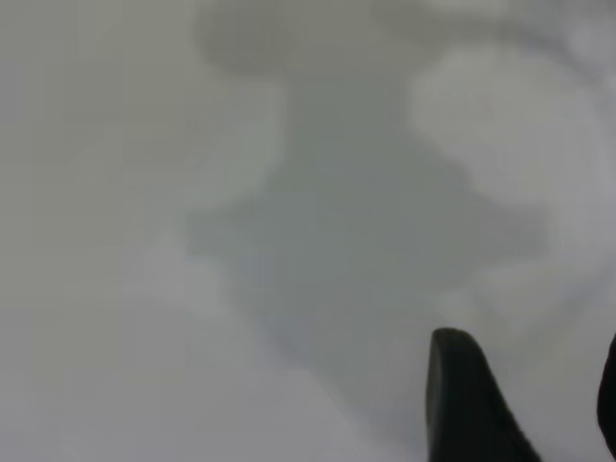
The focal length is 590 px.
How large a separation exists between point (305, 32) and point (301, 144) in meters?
0.047

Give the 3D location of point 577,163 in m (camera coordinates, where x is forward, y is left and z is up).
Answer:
(0.260, -0.115, 0.033)

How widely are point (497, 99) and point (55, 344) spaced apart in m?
0.240

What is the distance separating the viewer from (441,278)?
27.9 centimetres

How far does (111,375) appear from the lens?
30.3 cm

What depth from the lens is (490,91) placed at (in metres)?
0.252

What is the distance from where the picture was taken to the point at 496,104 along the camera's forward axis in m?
0.253

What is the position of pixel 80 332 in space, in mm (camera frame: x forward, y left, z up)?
(295, 116, -47)

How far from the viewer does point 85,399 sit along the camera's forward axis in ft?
1.009

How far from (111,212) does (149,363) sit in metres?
0.080

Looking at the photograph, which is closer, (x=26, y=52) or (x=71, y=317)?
(x=26, y=52)

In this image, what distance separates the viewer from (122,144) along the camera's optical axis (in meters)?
0.265

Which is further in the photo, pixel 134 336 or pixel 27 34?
pixel 134 336

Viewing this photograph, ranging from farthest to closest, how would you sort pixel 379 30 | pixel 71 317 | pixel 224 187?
pixel 71 317 → pixel 224 187 → pixel 379 30

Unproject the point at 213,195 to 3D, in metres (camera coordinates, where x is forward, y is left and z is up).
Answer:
(0.270, 0.047, 0.019)

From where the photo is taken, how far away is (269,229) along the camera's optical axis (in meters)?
0.275

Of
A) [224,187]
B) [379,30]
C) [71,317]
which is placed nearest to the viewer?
[379,30]

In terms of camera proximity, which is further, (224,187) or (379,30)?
(224,187)

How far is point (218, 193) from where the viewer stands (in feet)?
0.887

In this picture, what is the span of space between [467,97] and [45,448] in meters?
0.279

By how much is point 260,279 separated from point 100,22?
0.432 feet

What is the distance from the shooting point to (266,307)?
0.287 meters

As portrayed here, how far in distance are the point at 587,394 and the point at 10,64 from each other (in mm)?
309
